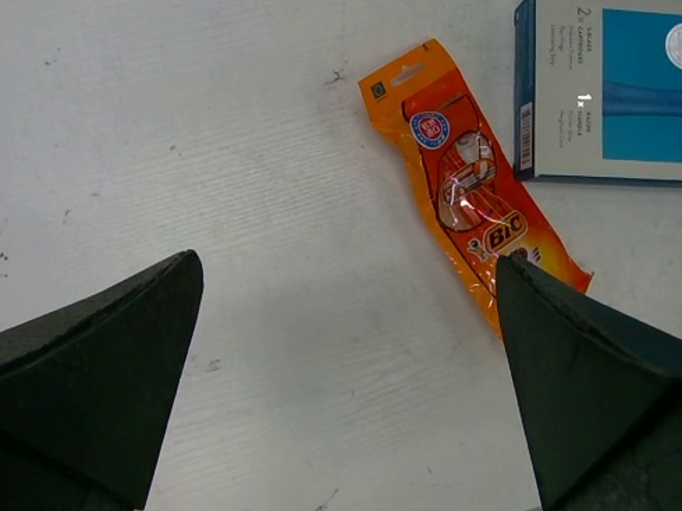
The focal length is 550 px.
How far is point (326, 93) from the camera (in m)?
0.335
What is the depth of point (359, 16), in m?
0.340
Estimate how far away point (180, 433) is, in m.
0.316
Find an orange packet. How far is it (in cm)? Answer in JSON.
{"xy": [480, 215], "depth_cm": 32.4}
